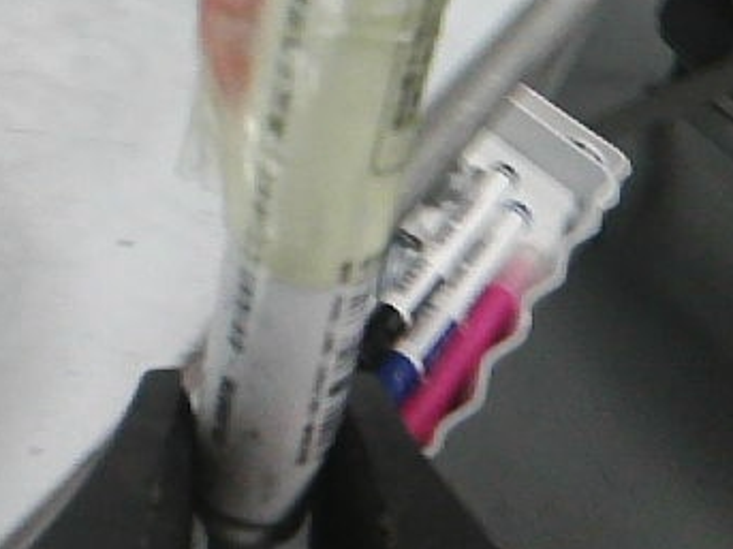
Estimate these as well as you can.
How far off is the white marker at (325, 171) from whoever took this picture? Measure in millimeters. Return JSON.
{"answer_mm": 93}

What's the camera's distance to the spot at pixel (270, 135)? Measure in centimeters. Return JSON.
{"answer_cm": 9.3}

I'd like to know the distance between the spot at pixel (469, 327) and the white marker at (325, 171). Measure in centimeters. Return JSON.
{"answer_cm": 37.2}

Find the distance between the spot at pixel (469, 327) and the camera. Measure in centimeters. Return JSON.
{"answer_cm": 46.1}

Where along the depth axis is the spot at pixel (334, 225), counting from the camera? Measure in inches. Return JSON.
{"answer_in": 3.8}

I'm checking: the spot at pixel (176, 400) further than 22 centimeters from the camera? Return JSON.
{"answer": false}

